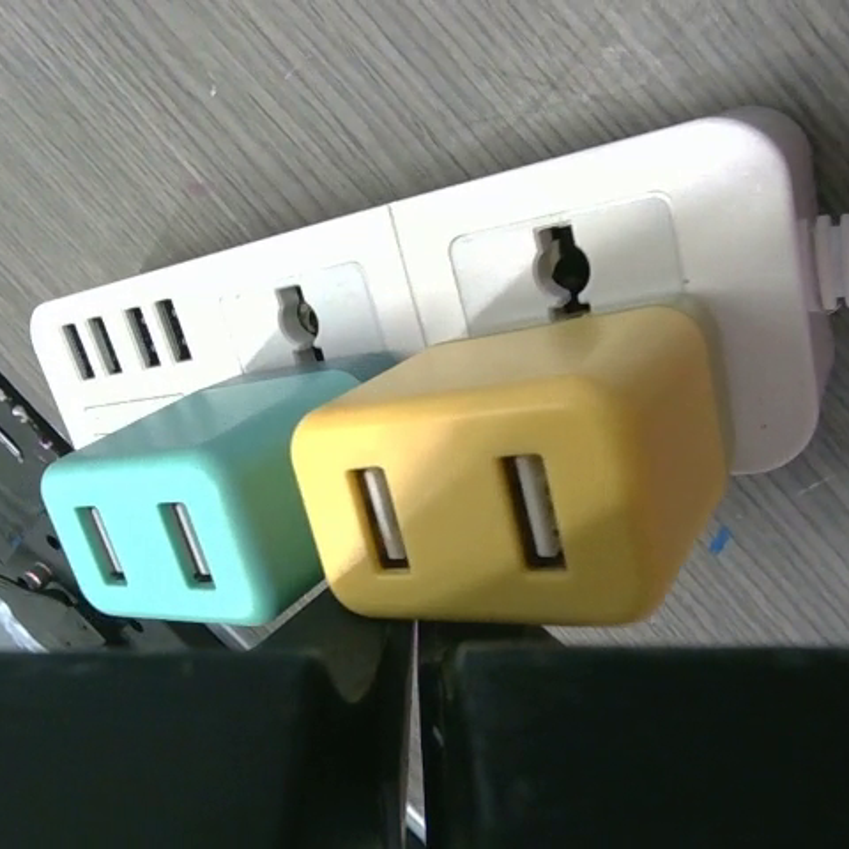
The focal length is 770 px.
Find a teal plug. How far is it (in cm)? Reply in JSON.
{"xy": [170, 499], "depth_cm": 9.7}
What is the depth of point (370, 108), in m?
0.143
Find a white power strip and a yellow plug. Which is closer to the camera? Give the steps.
White power strip: at (680, 204), depth ≈ 9.7 cm
Yellow plug: at (513, 469), depth ≈ 7.7 cm
Compare the depths: 7.7 < 9.7
Closer to the camera: yellow plug
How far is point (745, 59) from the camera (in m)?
0.114
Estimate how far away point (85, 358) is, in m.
0.168
